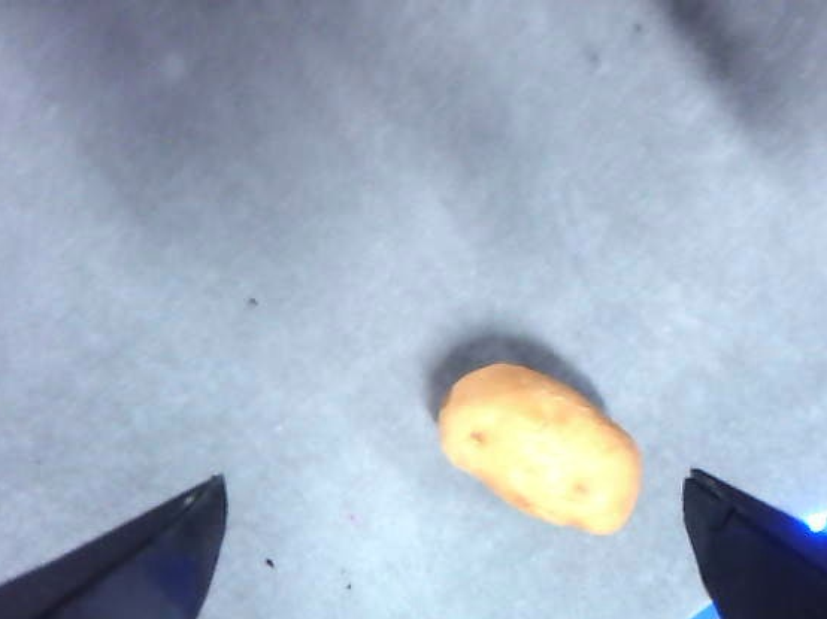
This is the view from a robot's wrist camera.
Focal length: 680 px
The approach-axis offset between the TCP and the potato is 5.2 inches.
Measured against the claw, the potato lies right.
